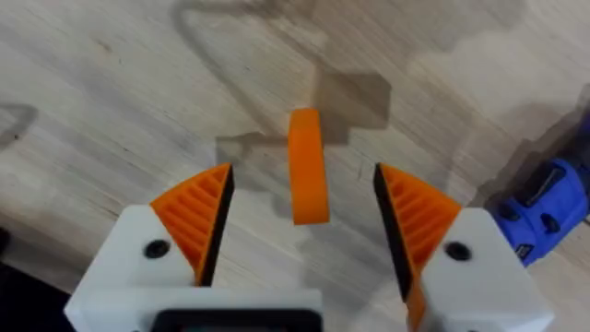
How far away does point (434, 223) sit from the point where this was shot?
167 mm
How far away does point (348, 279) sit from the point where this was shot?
310 mm
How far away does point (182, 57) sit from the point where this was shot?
232 mm
